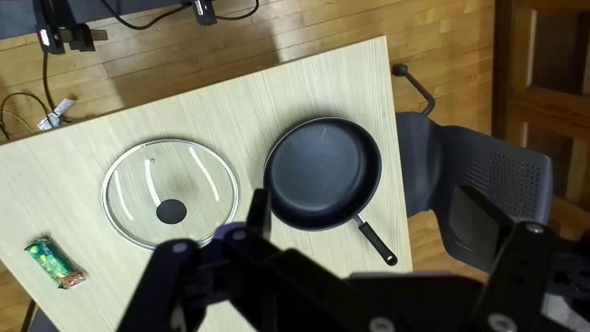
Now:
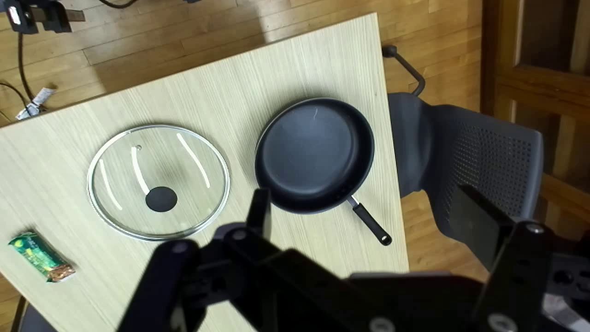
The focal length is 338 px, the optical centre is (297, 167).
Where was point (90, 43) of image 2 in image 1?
[110, 57]
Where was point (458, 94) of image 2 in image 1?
[469, 114]
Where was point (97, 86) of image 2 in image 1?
[115, 99]
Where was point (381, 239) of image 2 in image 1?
[387, 258]
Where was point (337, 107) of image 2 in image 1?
[345, 127]
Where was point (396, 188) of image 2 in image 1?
[403, 208]
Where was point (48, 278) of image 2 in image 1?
[59, 285]
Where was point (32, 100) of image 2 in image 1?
[53, 110]
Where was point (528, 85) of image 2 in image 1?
[539, 107]
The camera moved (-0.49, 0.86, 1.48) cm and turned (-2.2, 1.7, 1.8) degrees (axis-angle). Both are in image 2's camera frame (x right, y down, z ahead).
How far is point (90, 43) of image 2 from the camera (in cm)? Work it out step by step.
Same point in image 1: (110, 57)
Lens distortion: small
Without the rotation = (110, 57) rotated by (2.2, -1.7, -1.8) degrees = (90, 47)
Shift in y = 47 - 43 = 4 px, too small to triangulate
Depth by eye ~ 121.9 cm
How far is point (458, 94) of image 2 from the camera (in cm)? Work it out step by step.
Same point in image 1: (469, 114)
Lens distortion: small
Without the rotation = (469, 114) rotated by (2.2, -1.7, -1.8) degrees = (456, 96)
Shift in x = 456 - 458 = -2 px, too small to triangulate
Depth by eye ~ 182.8 cm
